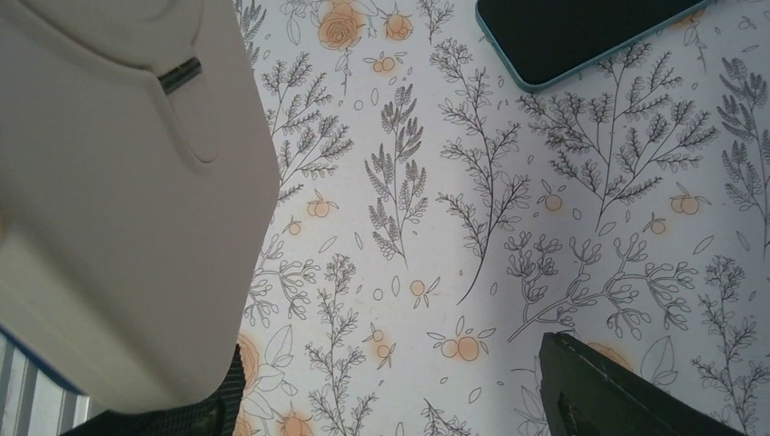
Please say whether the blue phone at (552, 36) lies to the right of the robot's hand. yes
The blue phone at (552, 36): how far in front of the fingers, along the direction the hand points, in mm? Along the tool axis, the blue phone at (552, 36) sits beyond the tool tip by 179 mm.
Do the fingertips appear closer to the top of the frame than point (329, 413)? Yes.
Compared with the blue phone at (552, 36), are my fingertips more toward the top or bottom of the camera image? The fingertips are nearer the bottom of the camera image than the blue phone at (552, 36).
